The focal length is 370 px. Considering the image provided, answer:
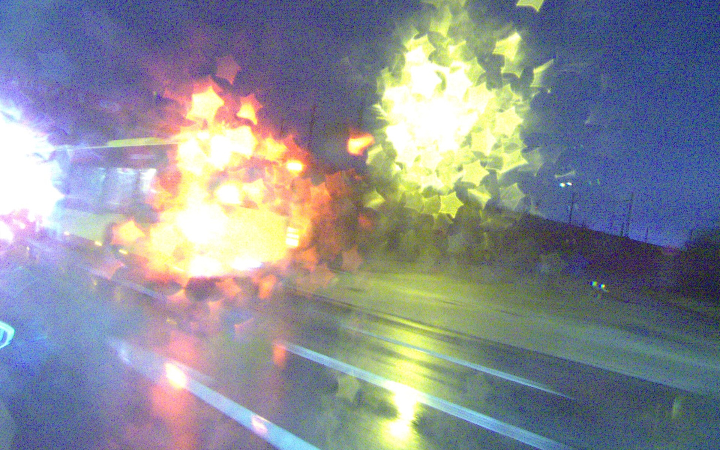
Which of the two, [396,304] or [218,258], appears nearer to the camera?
[218,258]

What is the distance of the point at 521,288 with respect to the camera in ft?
53.0

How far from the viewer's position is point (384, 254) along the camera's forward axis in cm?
2347

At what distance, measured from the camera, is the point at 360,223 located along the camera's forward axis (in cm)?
2785

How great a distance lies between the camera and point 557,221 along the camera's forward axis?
52.3 m

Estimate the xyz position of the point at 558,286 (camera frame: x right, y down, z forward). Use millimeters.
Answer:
(10494, 2649, 19752)

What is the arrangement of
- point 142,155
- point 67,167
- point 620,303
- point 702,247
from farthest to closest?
point 702,247, point 620,303, point 67,167, point 142,155

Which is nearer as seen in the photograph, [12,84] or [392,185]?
[12,84]

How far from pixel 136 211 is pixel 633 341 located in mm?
11505

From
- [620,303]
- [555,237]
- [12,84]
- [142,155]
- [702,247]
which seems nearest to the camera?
[142,155]

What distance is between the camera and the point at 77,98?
79.1ft

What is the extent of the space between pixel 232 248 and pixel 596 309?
1229cm

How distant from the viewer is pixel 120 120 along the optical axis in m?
25.5

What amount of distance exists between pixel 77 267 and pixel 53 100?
71.5 feet

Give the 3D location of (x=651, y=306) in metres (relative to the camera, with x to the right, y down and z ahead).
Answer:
(13.08, 3.09, 16.67)

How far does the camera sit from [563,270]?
111ft

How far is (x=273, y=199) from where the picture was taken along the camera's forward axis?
761cm

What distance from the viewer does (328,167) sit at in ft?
111

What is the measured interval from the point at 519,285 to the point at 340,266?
8450 millimetres

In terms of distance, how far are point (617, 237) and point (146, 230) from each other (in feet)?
248

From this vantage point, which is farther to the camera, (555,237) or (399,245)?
(555,237)

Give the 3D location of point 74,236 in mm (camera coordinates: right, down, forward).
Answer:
(-7667, 45, 9889)

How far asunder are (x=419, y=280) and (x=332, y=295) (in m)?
6.56
